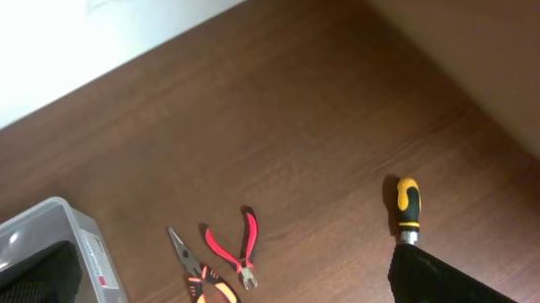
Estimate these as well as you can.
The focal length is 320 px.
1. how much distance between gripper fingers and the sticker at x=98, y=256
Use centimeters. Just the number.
38.3
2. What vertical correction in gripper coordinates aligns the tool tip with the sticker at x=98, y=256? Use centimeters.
23.8 down
